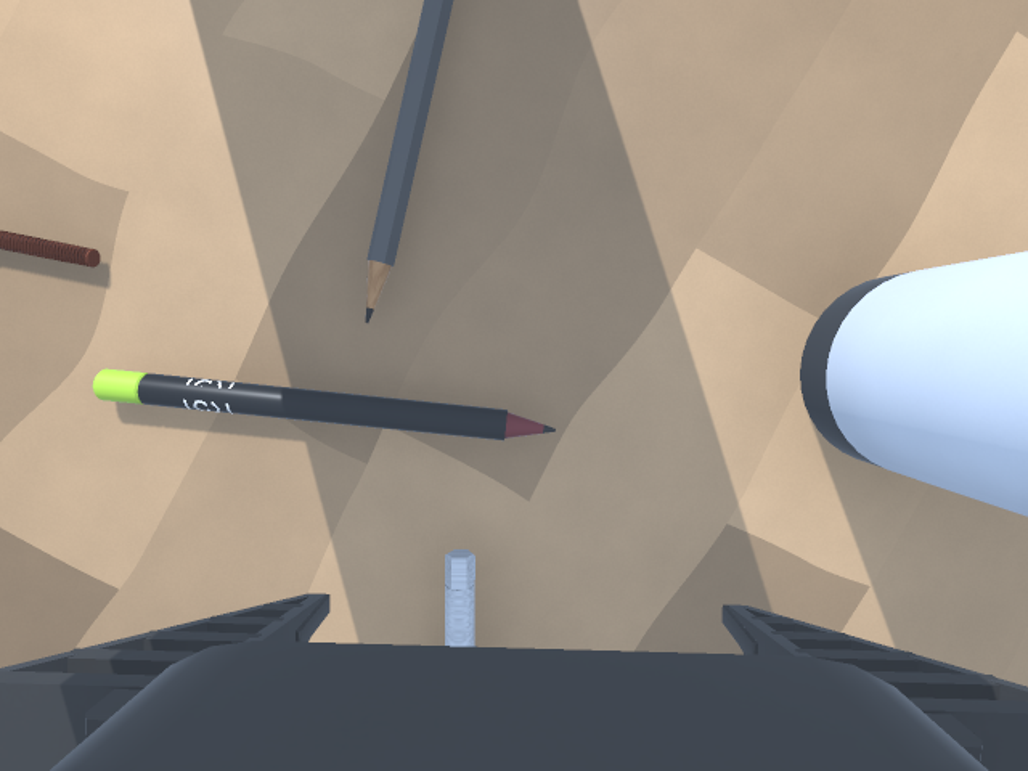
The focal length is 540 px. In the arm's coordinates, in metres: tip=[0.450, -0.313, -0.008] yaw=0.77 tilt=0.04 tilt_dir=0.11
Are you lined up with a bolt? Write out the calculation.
Bolt: at (48, 249)
Where the gripper would land: (518, 519)
Error right in the image: about -0.147 m
Error up in the image: about 0.085 m
Image right, in the arm's axes = (cos(yaw), sin(yaw)) = (cos(0.77), sin(0.77)) = (0.718, 0.696)
Image up, in the arm's axes = (-sin(yaw), cos(yaw)) = (-0.696, 0.718)
Move = error right * image right + error up * image up = -0.147 * (0.718, 0.696) + 0.085 * (-0.696, 0.718) = (-0.165, -0.041) m
Goal = tip + move = (0.450, -0.313) + (-0.165, -0.041) = (0.285, -0.354) m
Distance to move = sqrt((-0.165)^2 + (-0.041)^2) = 0.170 m
Lined up (within 0.02 m)? 0.170 >= 0.02, so no
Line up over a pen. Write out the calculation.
Pen: at (312, 405)
Where the gripper would land: (518, 519)
Error right in the image: about -0.066 m
Error up in the image: about 0.039 m
Image right, in the arm's axes = (cos(yaw), sin(yaw)) = (cos(0.77), sin(0.77)) = (0.718, 0.696)
Image up, in the arm's axes = (-sin(yaw), cos(yaw)) = (-0.696, 0.718)
Move = error right * image right + error up * image up = -0.066 * (0.718, 0.696) + 0.039 * (-0.696, 0.718) = (-0.075, -0.018) m
Goal = tip + move = (0.450, -0.313) + (-0.075, -0.018) = (0.375, -0.331) m
Distance to move = sqrt((-0.075)^2 + (-0.018)^2) = 0.077 m
Lined up before moving (within 0.02 m)? 0.077 >= 0.02, so no
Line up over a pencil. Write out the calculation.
Pencil: at (405, 146)
Where the gripper would land: (518, 519)
Error right in the image: about -0.036 m
Error up in the image: about 0.119 m
Image right, in the arm's axes = (cos(yaw), sin(yaw)) = (cos(0.77), sin(0.77)) = (0.718, 0.696)
Image up, in the arm's axes = (-sin(yaw), cos(yaw)) = (-0.696, 0.718)
Move = error right * image right + error up * image up = -0.036 * (0.718, 0.696) + 0.119 * (-0.696, 0.718) = (-0.109, 0.060) m
Goal = tip + move = (0.450, -0.313) + (-0.109, 0.060) = (0.341, -0.253) m
Distance to move = sqrt((-0.109)^2 + 0.060^2) = 0.124 m
Lined up before moving (within 0.02 m)? 0.124 >= 0.02, so no
